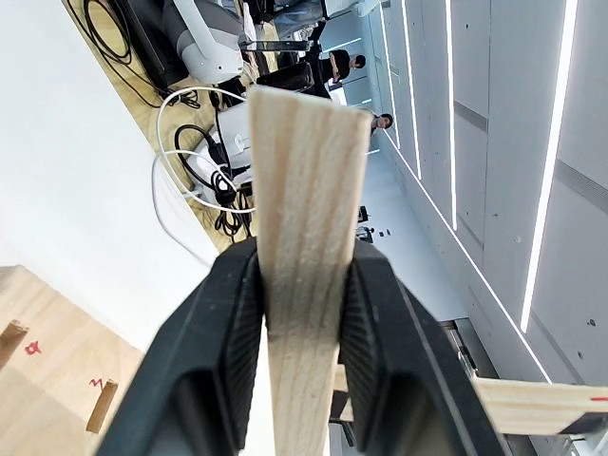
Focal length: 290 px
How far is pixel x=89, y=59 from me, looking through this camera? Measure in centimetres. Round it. 32 cm.
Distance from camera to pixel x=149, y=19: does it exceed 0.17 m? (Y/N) Y.
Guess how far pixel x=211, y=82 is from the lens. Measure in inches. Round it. 20 in.
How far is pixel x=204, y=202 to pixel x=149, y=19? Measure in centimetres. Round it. 28 cm.
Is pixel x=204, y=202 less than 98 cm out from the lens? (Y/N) Y.
